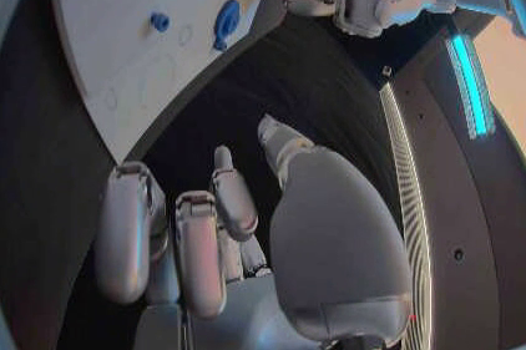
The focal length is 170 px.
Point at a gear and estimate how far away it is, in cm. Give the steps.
Location: (226, 20)
Edge pixels: (218, 49), (234, 0)
Size in pixels = √((234 − 218)² + (49 − 0)²) = 52 px
True size ≈ 7.5 cm
Distance = focal length × true size ÷ size in pixels = 170 × 7.5 ÷ 52 = 24.5 cm
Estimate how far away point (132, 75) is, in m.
0.125
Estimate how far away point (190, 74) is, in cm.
24.3
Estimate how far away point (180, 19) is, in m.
0.144
